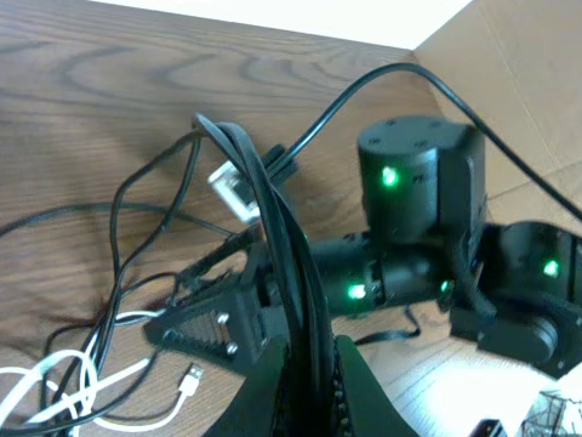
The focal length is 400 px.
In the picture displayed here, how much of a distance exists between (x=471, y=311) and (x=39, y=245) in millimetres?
353

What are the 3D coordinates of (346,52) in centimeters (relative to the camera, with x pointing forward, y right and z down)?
(77.6, 11.0, -32.9)

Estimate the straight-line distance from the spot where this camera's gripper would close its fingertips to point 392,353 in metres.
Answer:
0.512

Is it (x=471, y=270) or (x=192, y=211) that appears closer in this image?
(x=471, y=270)

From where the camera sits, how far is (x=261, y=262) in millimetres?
247

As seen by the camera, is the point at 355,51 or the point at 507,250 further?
the point at 355,51

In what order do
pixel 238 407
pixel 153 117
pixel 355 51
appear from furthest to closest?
1. pixel 355 51
2. pixel 153 117
3. pixel 238 407

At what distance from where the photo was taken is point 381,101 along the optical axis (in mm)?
790

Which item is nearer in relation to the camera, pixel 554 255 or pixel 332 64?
pixel 554 255

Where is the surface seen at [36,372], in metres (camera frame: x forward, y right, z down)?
(0.324, -0.203, 0.123)

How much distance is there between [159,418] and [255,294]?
21.7 centimetres

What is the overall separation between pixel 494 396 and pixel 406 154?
2.122ft

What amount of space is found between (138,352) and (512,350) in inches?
12.30

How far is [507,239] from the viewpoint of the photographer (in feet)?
0.789

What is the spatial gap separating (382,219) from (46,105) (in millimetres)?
362

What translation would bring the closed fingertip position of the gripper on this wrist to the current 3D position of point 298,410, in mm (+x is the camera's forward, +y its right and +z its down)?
(-15, -3, 6)

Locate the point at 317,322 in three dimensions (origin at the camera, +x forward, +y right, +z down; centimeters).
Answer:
(8.8, 0.6, 2.3)

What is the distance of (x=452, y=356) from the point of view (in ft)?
2.092

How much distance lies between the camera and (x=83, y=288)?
36.4cm

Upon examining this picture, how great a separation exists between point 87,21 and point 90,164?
0.602ft

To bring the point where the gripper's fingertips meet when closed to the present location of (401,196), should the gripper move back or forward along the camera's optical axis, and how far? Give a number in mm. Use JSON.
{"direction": "forward", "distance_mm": 120}

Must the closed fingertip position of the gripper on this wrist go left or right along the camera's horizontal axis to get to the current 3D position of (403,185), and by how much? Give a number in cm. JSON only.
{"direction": "right", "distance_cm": 5.7}

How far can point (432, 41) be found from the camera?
92.5 centimetres

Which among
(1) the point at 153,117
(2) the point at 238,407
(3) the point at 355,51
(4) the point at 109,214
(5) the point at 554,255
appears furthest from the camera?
(3) the point at 355,51

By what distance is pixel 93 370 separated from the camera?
34.3 cm

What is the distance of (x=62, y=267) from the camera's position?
1.182 ft

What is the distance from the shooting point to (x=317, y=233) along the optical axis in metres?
0.555
